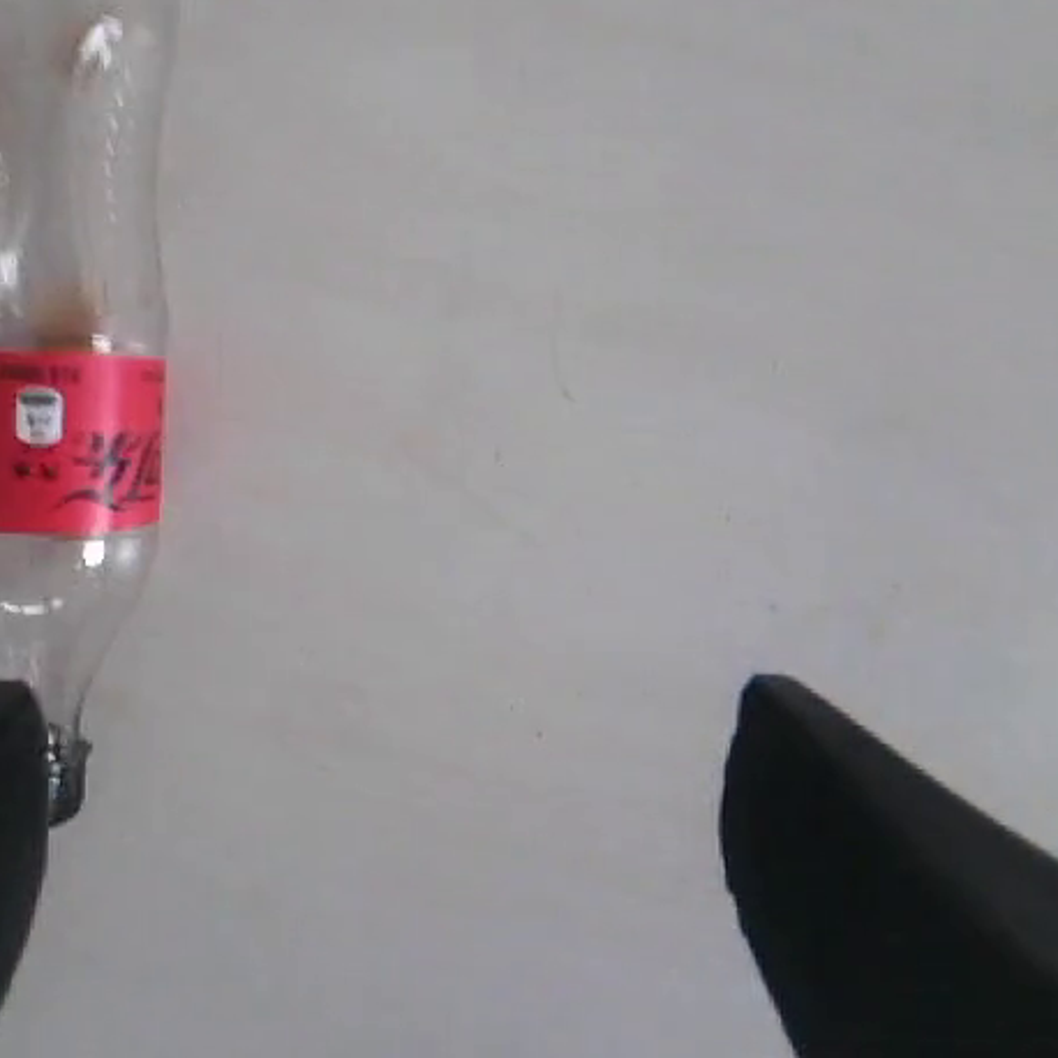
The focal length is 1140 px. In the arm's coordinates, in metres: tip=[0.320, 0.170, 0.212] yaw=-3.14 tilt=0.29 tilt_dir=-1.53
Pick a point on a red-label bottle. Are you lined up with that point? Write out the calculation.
Red-label bottle: at (42, 423)
Spot straight below the gripper: (388, 519)
Error right in the picture: about -0.085 m
Error up in the picture: about 0.028 m
Picture right, in the arm's axes = (cos(yaw), sin(yaw)) = (cos(-3.14), sin(-3.14)) = (-1.000, -0.002)
Picture up, in the arm's axes = (-sin(yaw), cos(yaw)) = (0.002, -1.000)
Move = error right * picture right + error up * picture up = -0.085 * (-1.000, -0.002) + 0.028 * (0.002, -1.000) = (0.085, -0.028) m
New position = tip + move = (0.320, 0.170) + (0.085, -0.028) = (0.405, 0.142) m
Length of the move = sqrt(0.085^2 + (-0.028)^2) = 0.089 m
Lined up (within 0.02 m)? 0.089 >= 0.02, so no
